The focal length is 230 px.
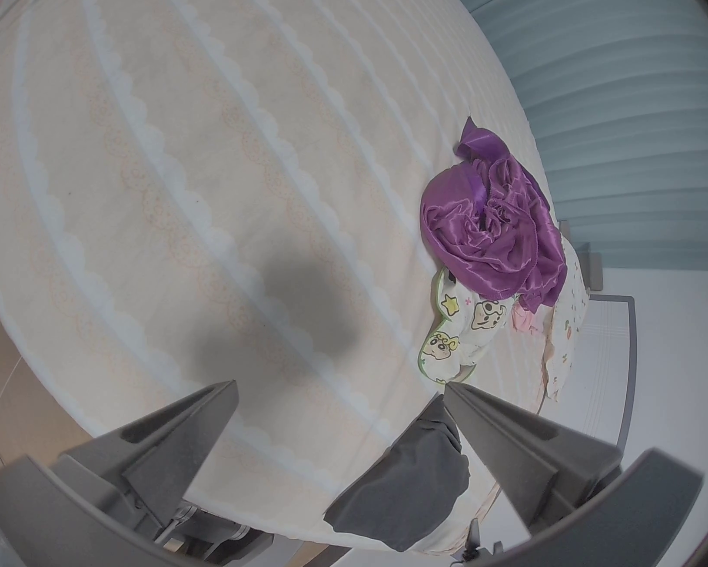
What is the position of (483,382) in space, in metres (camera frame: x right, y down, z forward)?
(0.239, 0.181, 0.367)

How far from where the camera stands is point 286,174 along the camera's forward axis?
0.149 metres

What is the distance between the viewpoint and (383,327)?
8.27 inches

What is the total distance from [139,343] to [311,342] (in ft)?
0.384

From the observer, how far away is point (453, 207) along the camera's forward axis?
0.741ft

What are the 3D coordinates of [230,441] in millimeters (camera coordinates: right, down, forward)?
(-87, 115, 129)

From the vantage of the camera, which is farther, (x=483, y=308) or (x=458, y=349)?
(x=458, y=349)

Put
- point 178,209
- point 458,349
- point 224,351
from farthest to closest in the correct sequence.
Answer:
point 458,349 → point 224,351 → point 178,209

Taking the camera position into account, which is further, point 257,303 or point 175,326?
point 257,303

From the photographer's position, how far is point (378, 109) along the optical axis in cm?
19.8

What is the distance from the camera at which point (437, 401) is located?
0.851ft

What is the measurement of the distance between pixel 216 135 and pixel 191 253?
3.21 inches

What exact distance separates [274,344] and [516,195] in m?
0.314

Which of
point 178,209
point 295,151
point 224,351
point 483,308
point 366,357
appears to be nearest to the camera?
point 178,209

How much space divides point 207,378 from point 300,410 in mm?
77

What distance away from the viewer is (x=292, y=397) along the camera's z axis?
0.521 ft

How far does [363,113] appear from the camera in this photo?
0.187 meters

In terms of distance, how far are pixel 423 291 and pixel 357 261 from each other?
3.63 inches

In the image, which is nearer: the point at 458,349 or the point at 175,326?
the point at 175,326

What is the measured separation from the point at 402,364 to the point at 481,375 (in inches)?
9.18

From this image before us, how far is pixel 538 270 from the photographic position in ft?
0.785

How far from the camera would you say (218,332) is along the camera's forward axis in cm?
12.7

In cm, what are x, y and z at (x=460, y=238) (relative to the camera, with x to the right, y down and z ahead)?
(11.0, -4.6, 22.0)
